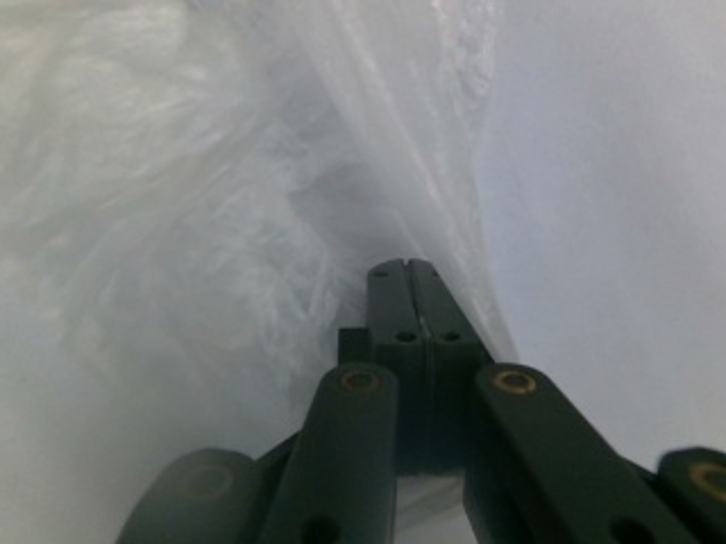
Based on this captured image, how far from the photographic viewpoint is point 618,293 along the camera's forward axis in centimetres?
12.6

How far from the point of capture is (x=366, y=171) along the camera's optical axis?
0.340 feet

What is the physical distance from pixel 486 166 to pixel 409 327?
49mm

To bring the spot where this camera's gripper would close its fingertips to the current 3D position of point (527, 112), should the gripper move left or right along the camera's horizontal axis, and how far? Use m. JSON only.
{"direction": "right", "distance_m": 0.031}

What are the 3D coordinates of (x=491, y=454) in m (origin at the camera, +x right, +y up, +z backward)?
(0.017, -0.024, -0.066)

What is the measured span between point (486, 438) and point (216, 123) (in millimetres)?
74

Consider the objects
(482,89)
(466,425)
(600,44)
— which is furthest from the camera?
(600,44)

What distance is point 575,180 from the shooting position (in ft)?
0.402

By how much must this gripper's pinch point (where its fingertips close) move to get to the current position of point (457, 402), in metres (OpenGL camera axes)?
(0.006, -0.015, 0.033)

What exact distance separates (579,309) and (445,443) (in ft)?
0.206

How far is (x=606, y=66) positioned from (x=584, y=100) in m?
0.011

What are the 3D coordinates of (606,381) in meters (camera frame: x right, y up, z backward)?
(0.063, -0.028, -0.126)

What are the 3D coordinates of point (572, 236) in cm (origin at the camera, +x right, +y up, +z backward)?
(5.2, 0.9, -12.3)

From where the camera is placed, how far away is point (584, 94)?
0.122 meters

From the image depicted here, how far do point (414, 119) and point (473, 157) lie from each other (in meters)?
0.016

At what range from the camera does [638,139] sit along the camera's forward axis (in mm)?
126

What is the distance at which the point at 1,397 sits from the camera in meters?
0.105

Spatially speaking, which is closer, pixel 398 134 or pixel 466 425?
pixel 466 425

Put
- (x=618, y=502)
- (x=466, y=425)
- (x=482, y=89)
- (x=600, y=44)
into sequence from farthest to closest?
(x=600, y=44) > (x=482, y=89) > (x=466, y=425) > (x=618, y=502)

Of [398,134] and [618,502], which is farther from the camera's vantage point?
[398,134]

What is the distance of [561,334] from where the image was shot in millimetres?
123

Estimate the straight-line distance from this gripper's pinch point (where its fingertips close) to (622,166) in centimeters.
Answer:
6.8

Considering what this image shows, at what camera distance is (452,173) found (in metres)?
0.100

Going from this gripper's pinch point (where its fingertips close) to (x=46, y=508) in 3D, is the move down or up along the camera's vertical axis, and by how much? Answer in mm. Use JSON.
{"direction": "down", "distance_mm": 45}

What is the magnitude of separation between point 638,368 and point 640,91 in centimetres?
7.1

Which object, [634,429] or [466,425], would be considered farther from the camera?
[634,429]

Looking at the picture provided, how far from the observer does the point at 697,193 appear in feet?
0.426
